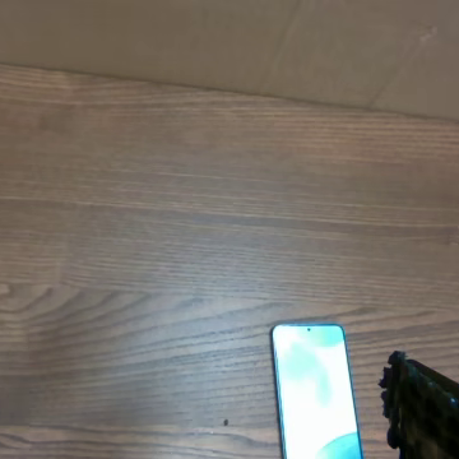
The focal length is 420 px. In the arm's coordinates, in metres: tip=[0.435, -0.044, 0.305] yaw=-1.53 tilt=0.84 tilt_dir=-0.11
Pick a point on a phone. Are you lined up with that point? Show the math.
Phone: pixel (313, 370)
Where the gripper would land if it went straight down: (135, 386)
Gap right in the image ≈ 0.170 m
Gap up in the image ≈ 0.016 m
Image right, in the arm's axes = (cos(yaw), sin(yaw)) = (cos(-1.53), sin(-1.53)) = (0.041, -0.999)
Image up, in the arm's axes = (-sin(yaw), cos(yaw)) = (0.999, 0.041)
Move = gap right × image right + gap up × image up = 0.170 × (0.041, -0.999) + 0.016 × (0.999, 0.041) = (0.023, -0.169) m
Goal = tip + move = (0.435, -0.044) + (0.023, -0.169) = (0.458, -0.213) m
Length of the move = √(0.023² + (-0.169)²) = 0.171 m
Lined up (within 0.02 m)? 0.171 ≥ 0.02, so no
